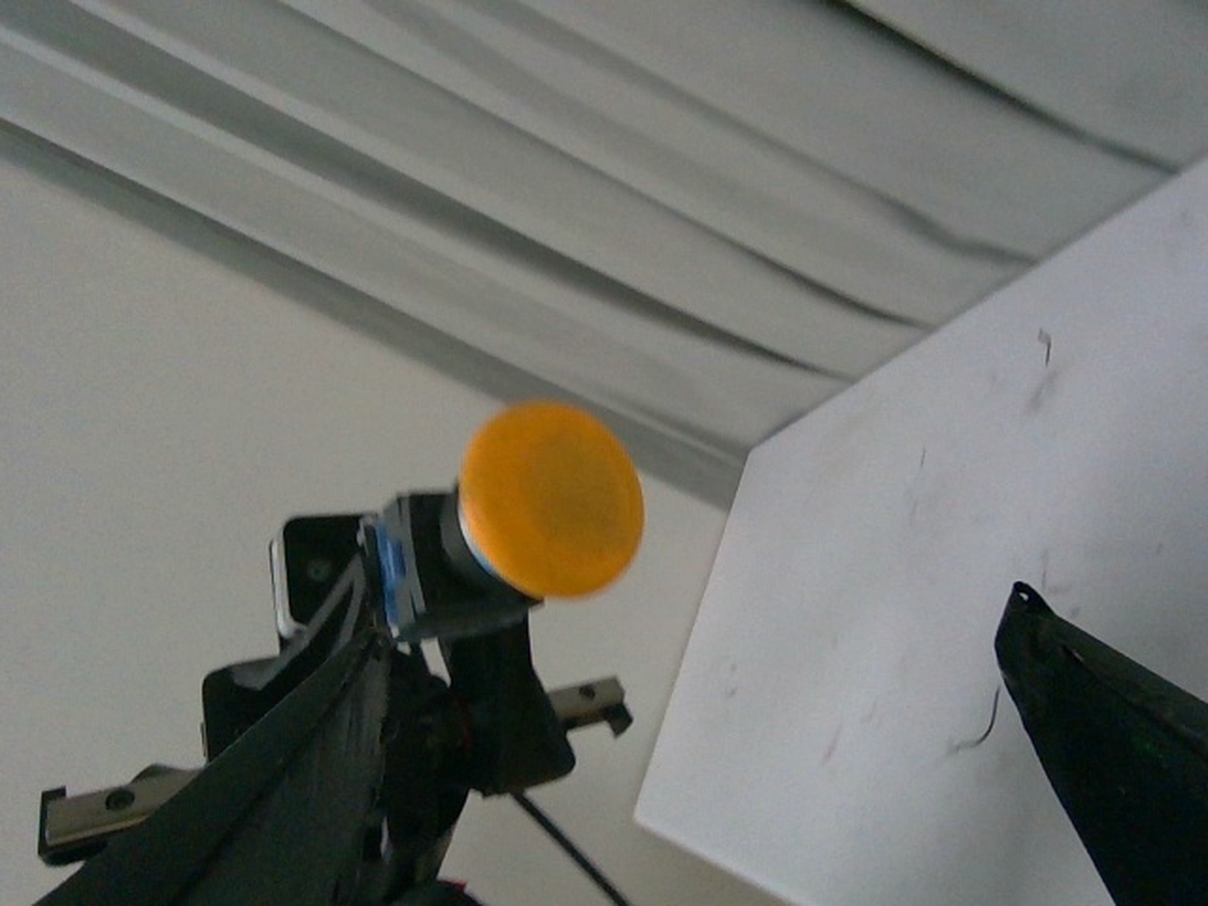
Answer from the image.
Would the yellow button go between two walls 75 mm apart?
yes
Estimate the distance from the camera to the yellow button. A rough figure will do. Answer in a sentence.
The image puts the yellow button at a depth of 142 mm.
